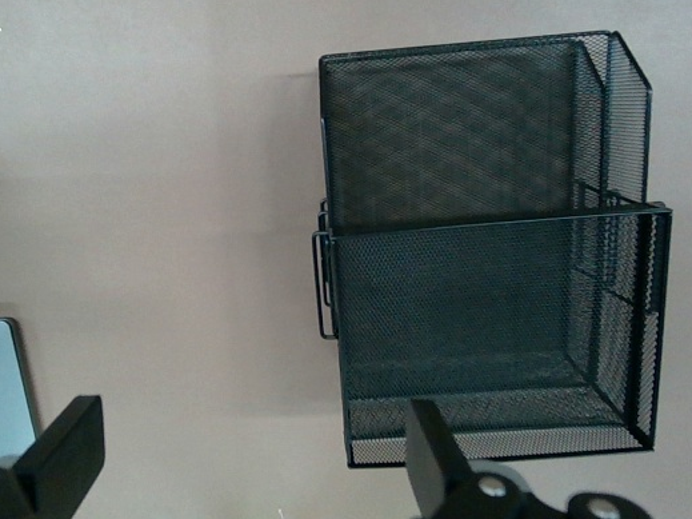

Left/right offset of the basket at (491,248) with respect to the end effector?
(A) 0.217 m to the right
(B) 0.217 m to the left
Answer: A
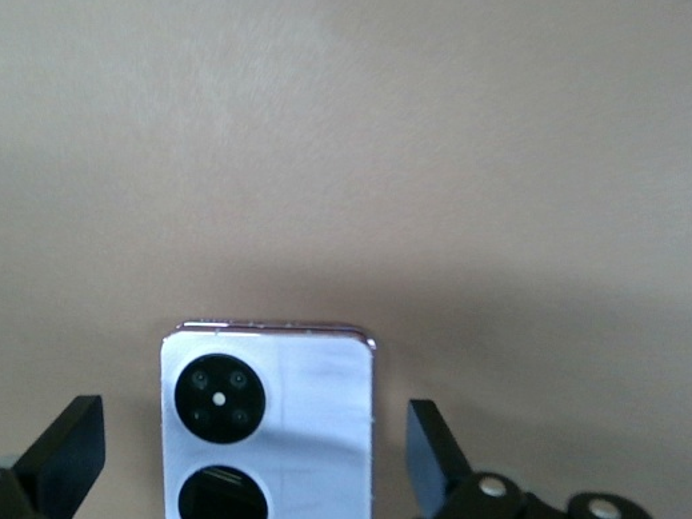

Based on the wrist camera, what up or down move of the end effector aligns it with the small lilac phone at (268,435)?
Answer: 0.014 m down
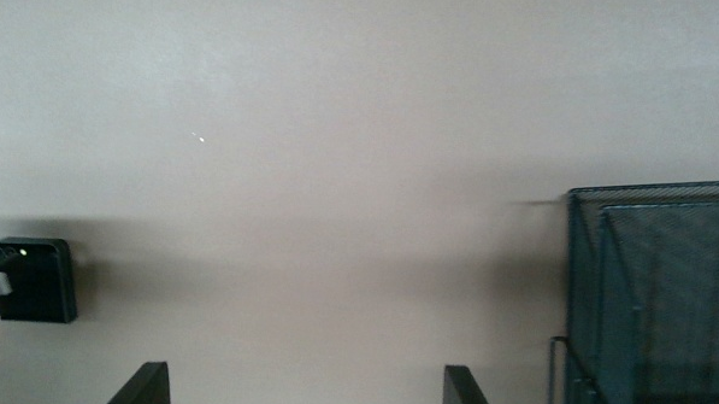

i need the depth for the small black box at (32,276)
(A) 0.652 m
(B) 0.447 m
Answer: B
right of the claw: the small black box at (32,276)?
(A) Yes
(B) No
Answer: B
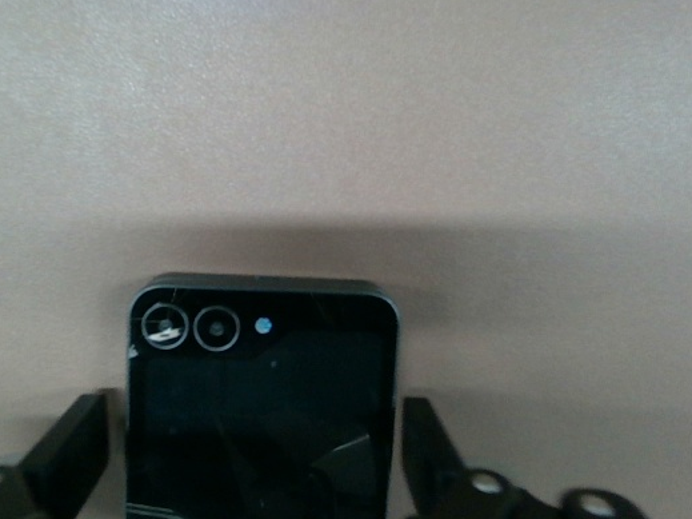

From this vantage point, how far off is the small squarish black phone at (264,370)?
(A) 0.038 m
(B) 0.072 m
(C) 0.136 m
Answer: C
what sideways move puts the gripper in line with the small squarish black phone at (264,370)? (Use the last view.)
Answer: 0.003 m to the right
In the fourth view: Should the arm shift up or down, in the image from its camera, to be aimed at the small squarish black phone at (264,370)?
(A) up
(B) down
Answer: A
